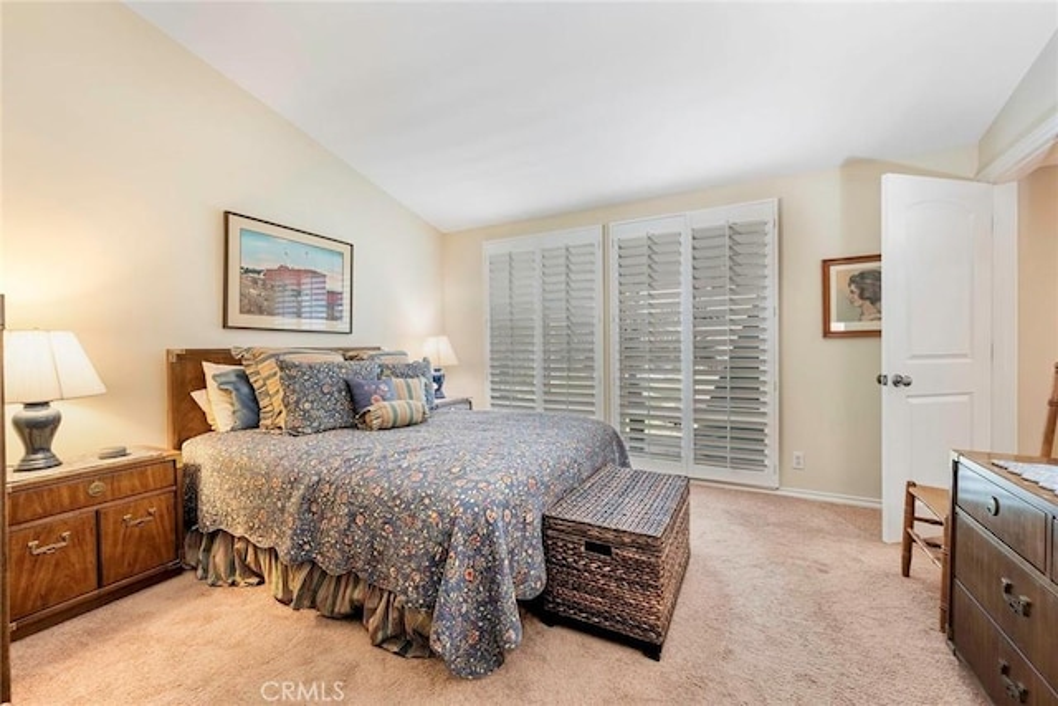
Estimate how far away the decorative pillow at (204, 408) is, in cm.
259.8
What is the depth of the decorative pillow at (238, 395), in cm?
254.1
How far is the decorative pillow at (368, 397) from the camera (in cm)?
255.7
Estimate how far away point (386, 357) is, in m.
3.324
